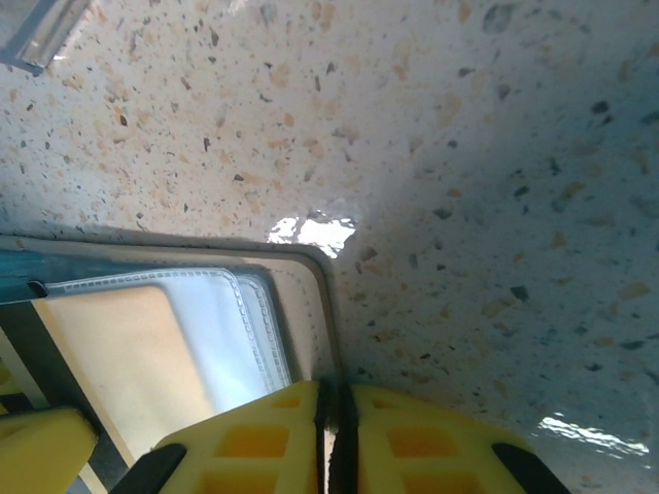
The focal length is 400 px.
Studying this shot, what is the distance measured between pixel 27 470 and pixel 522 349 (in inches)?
4.65

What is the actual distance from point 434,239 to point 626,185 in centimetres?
2.7

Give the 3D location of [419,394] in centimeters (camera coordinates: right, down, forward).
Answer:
(1.8, 3.0, 8.3)

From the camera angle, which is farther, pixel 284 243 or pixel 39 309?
pixel 39 309

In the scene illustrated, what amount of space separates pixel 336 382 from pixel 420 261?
0.119ft

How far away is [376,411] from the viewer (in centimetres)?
7.4

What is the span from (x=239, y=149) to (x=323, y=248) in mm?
24

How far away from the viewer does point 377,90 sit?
0.06 meters

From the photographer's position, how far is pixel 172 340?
4.05 inches

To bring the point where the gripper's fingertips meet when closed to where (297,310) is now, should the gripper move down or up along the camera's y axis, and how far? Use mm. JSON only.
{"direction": "up", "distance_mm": 22}

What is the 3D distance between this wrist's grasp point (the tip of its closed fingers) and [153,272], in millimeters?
53

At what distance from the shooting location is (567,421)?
71mm

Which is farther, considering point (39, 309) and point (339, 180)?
point (39, 309)

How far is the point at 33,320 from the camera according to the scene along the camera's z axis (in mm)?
119

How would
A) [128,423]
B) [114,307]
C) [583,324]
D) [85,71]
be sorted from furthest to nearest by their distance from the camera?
[128,423] → [114,307] → [85,71] → [583,324]

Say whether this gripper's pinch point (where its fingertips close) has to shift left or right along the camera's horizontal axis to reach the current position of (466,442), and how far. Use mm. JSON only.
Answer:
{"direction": "right", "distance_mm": 20}

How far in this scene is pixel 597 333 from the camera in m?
0.06

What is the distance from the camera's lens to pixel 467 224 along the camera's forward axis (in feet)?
0.21

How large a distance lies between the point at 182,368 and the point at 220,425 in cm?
4.1

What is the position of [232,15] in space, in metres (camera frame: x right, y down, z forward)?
(-0.016, -0.038, 0.065)

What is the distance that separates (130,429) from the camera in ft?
0.42

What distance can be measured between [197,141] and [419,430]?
68 millimetres

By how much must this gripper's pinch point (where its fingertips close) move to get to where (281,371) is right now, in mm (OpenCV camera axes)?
(-13, -7, 1)

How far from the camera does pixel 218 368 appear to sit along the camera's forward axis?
101 millimetres

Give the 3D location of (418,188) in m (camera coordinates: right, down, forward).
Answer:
(0.014, -0.010, 0.064)

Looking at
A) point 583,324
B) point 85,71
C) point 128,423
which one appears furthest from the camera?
point 128,423

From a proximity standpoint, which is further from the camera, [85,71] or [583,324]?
[85,71]
